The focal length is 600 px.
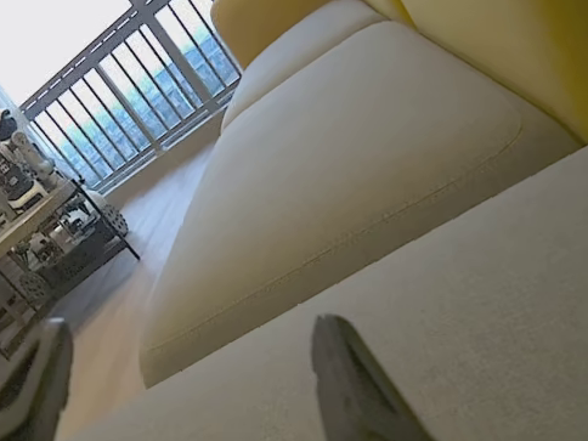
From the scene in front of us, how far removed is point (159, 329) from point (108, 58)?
3.679 meters

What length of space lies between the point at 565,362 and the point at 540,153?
1.332ft

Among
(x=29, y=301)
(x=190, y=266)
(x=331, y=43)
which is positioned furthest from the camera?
(x=29, y=301)

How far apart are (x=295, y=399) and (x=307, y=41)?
1.766 metres

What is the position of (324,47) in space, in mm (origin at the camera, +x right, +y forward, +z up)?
(78, 1785, 480)

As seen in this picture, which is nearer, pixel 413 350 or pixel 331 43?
pixel 413 350

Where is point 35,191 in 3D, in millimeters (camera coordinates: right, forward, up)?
(-1332, 2970, 162)

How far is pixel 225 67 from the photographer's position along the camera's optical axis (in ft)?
13.357

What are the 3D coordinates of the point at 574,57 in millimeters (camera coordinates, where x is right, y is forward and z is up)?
(245, 602, 143)

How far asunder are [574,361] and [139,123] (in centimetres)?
416.3

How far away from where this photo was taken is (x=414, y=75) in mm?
973

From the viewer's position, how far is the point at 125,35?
157.02 inches

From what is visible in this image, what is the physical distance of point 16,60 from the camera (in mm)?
4069

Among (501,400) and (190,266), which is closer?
(501,400)

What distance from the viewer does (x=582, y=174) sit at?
0.439 metres

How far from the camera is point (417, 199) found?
2.188 feet

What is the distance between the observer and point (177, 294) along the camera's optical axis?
0.780 m

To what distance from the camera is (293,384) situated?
0.394 meters

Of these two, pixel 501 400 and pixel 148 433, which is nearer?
pixel 501 400

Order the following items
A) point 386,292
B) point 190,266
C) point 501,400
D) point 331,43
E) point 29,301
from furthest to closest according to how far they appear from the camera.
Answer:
point 29,301 > point 331,43 > point 190,266 > point 386,292 > point 501,400

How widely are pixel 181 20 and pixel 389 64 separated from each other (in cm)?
315.1

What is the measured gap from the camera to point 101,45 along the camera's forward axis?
4016 millimetres

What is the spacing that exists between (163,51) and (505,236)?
3912 millimetres
